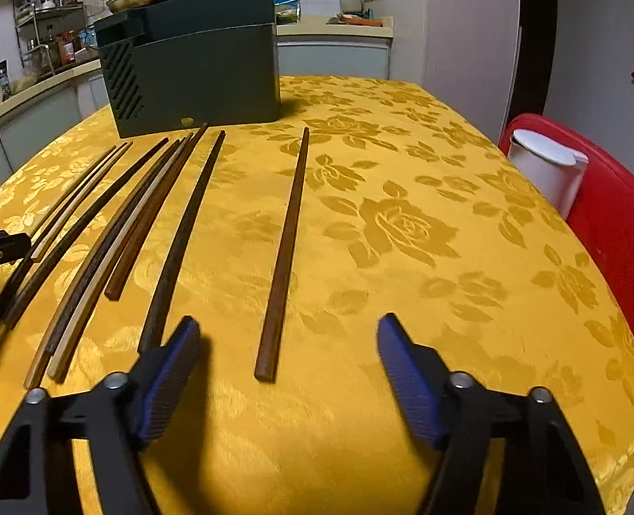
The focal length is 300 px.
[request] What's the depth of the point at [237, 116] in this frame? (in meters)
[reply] 0.307m
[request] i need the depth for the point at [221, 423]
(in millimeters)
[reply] 97mm
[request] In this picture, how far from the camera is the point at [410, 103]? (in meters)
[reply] 0.392m
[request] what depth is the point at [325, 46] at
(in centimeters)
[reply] 82.2cm
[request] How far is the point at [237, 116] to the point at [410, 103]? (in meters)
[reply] 0.254m
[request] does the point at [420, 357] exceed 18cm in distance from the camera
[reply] no
